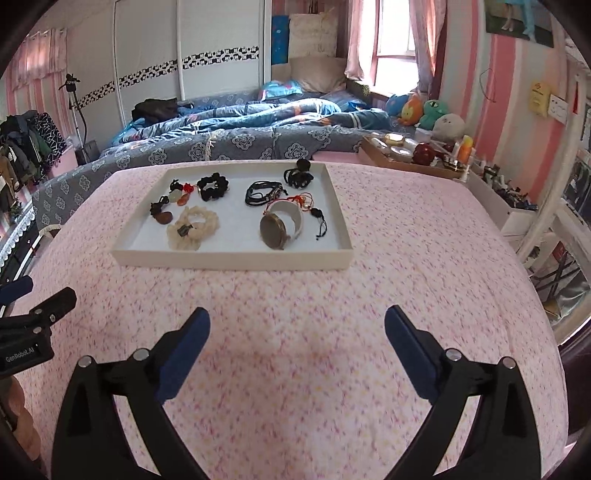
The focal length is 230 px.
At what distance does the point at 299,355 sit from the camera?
20.0cm

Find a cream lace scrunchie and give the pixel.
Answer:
(192, 225)

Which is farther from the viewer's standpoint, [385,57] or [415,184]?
[385,57]

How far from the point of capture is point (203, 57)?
1.77 m

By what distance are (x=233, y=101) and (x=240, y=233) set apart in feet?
7.53

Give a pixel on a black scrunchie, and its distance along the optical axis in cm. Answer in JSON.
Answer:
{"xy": [213, 187], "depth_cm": 40.5}

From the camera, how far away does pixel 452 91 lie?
2.557 ft

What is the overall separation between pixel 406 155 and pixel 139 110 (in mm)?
2447

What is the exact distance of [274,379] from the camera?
0.18 metres

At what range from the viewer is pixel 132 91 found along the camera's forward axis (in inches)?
71.58

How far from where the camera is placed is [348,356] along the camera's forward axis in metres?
0.20

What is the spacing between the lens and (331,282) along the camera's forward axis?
0.867ft

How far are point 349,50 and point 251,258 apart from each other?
90.13 inches

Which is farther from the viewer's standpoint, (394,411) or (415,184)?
(415,184)

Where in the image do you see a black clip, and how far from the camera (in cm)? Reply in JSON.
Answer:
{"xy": [298, 174], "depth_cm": 39.5}

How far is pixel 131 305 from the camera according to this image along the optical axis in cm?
22.1

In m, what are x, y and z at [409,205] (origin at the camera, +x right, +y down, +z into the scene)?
(0.218, -0.071, 0.397)

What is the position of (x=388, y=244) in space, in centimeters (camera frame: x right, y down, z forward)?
(13.5, 0.4, 31.4)

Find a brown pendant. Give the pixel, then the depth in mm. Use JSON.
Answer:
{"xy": [164, 218], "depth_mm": 329}

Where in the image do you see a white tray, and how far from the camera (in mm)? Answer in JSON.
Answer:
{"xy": [229, 260], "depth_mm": 256}

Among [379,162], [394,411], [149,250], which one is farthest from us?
[379,162]

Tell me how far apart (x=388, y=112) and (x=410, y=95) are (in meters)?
0.22

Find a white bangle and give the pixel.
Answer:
[275, 227]
